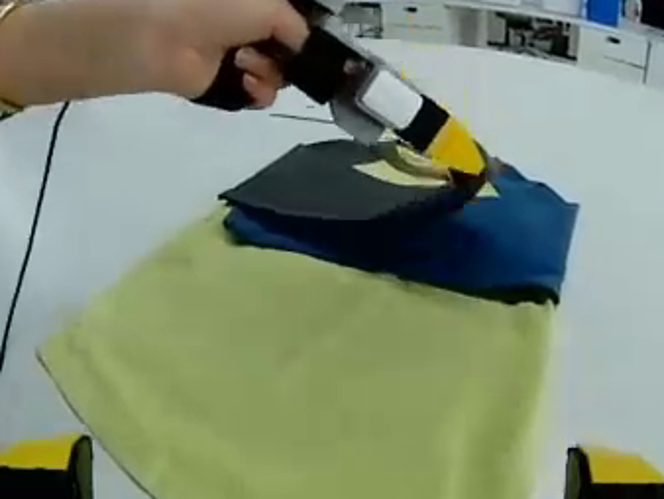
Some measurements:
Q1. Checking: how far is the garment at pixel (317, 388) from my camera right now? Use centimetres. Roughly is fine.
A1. 24 centimetres

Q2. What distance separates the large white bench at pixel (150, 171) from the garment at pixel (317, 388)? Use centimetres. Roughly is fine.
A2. 41 centimetres

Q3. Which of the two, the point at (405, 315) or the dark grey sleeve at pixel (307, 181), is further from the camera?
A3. the dark grey sleeve at pixel (307, 181)

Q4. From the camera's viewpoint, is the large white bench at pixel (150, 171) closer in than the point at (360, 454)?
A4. no

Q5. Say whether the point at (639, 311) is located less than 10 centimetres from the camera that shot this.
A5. no

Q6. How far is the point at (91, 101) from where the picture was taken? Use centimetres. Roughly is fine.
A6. 96 centimetres

